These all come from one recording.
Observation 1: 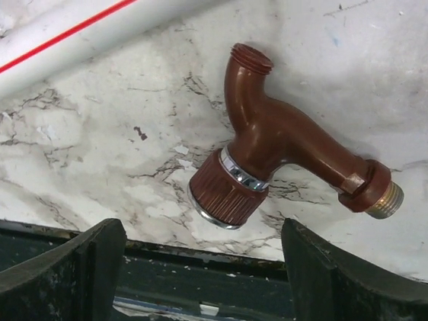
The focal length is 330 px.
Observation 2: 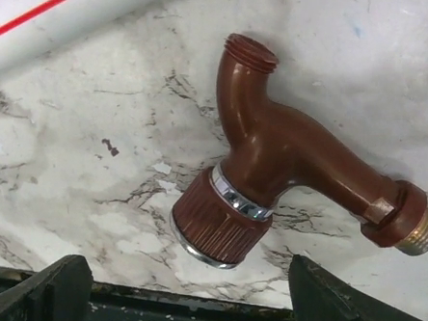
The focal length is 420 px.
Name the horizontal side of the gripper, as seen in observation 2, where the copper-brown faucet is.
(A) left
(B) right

(B)

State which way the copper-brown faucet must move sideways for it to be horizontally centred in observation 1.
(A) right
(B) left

(B)

